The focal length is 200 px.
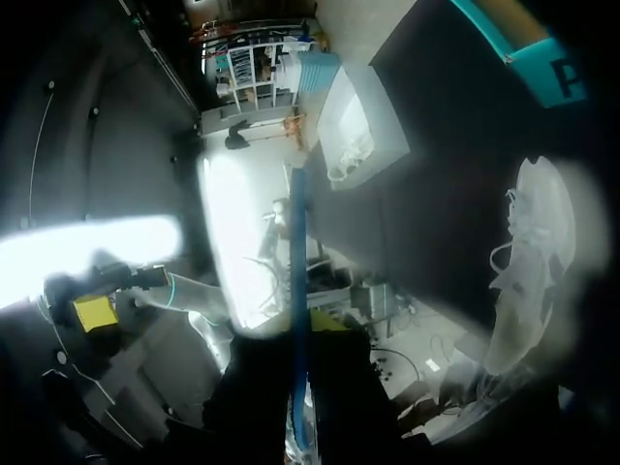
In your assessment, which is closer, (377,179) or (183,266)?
(377,179)

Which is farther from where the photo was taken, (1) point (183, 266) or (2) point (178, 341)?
(1) point (183, 266)

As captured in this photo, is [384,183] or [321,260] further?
[321,260]

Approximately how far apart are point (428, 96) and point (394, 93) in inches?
4.76

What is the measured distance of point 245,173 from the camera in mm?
4559

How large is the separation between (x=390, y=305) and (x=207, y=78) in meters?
5.94

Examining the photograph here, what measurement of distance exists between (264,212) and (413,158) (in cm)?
440.4

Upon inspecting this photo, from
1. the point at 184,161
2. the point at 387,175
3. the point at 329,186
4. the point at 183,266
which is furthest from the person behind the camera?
the point at 184,161

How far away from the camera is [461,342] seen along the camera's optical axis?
0.76 m

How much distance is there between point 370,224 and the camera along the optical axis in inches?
28.45

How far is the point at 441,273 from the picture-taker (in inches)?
15.30

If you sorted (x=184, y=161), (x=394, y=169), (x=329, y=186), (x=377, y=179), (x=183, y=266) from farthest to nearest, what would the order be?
1. (x=184, y=161)
2. (x=183, y=266)
3. (x=329, y=186)
4. (x=377, y=179)
5. (x=394, y=169)

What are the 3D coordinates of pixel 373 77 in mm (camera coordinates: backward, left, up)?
(-408, -189, 423)

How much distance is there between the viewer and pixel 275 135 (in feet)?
15.09

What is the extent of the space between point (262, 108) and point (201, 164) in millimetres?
2076

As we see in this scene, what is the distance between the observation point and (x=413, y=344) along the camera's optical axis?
1.70 metres

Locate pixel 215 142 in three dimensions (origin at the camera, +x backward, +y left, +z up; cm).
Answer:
(-444.8, 221.4, 231.5)

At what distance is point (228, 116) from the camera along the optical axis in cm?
438.1

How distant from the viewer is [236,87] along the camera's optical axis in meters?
3.15

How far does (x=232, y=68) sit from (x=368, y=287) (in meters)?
3.91

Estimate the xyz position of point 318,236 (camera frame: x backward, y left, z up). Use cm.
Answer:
(-175.5, -12.6, -1.8)

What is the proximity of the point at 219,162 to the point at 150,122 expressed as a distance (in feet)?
6.97

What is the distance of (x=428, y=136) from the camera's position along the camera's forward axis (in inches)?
13.15
